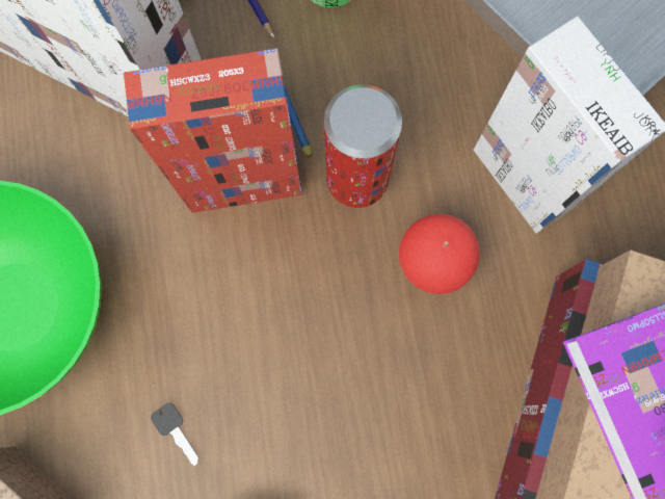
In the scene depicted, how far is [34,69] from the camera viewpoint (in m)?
0.644

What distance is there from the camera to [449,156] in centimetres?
62.5

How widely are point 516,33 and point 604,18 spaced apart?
8.9 centimetres

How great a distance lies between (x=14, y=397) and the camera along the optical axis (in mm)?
549

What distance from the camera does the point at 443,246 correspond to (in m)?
0.548

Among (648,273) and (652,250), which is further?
(652,250)

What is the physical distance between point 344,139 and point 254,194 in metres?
0.132

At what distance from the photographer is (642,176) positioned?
62.0 cm

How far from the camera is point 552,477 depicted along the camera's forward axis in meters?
0.474

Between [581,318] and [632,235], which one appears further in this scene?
[632,235]

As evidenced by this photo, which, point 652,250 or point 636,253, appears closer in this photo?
point 636,253

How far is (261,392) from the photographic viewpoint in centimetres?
58.4

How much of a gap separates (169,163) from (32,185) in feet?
0.633

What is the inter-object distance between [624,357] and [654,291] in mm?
60

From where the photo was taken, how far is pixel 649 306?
46.3 cm

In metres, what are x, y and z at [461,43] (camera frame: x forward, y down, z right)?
(0.647, -0.183, 0.115)

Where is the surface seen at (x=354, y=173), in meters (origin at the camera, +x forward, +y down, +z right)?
(0.521, -0.055, 0.016)
